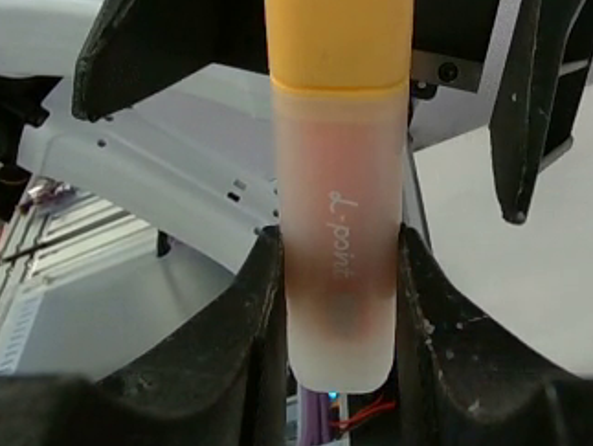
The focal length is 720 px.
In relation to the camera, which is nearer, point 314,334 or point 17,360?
point 314,334

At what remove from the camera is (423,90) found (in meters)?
0.215

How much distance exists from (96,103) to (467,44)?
0.109 meters

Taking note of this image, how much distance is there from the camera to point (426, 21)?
20.2 centimetres

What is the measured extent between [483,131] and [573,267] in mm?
203

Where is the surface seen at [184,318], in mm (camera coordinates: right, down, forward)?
(-110, 93, 739)

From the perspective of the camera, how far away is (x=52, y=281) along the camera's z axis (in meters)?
0.906

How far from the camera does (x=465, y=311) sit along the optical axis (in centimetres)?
10.0

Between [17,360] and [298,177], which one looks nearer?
[298,177]

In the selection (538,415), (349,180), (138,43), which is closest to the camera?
(538,415)

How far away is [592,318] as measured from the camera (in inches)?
20.28

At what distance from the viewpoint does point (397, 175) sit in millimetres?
127

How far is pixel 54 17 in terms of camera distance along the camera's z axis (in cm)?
35.8

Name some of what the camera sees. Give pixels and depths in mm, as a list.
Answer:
- pale orange pen (335, 237): 130 mm

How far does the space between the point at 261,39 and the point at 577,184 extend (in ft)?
1.556

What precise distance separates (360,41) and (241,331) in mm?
47

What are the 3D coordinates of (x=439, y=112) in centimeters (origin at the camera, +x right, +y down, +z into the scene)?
(15.7, -12.1, 77.1)

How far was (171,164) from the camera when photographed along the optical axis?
0.450 meters
